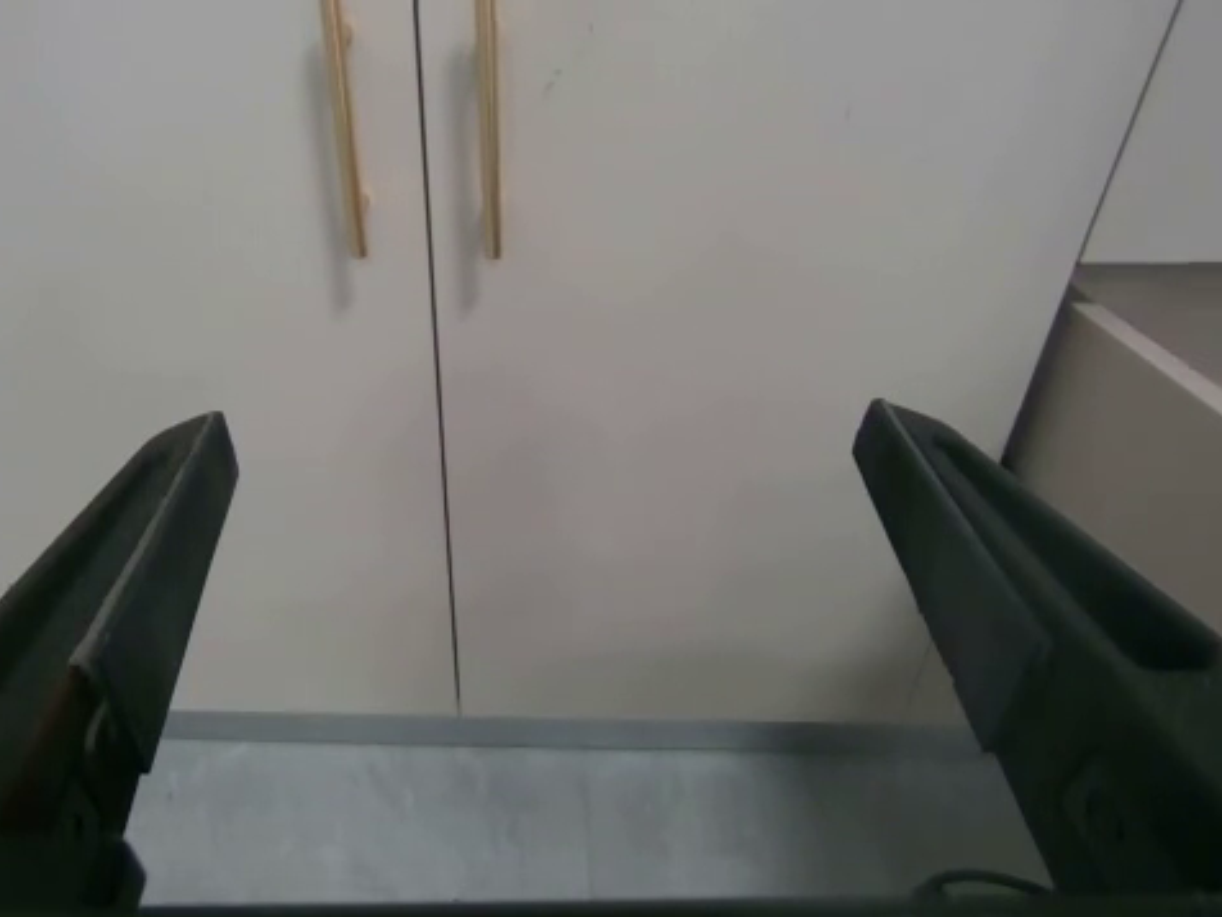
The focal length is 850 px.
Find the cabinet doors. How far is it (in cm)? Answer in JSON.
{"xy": [697, 335], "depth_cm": 52.4}
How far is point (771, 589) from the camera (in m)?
0.640
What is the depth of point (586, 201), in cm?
47.8
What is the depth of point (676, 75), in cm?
43.9
